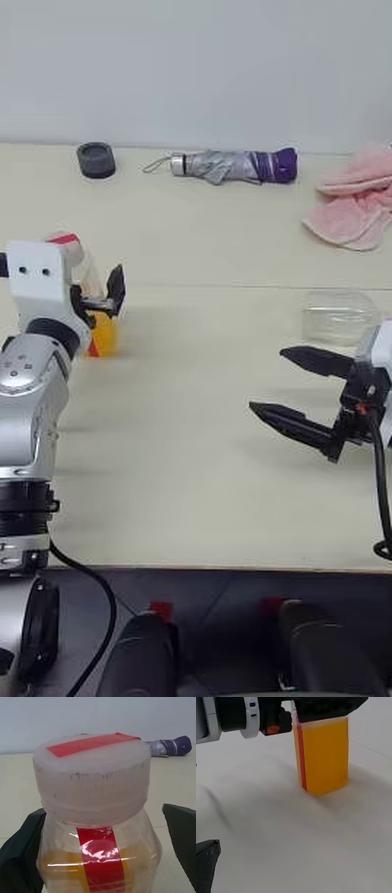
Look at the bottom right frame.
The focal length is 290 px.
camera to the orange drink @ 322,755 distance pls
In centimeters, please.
Roughly 33.3 cm.
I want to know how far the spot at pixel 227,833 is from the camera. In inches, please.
Roughly 12.1 in.
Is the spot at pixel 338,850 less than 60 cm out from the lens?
Yes.
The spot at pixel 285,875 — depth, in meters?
Roughly 0.246 m.
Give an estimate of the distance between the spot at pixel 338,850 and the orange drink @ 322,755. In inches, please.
Roughly 4.6 in.
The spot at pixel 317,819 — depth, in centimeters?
Roughly 31.4 cm.
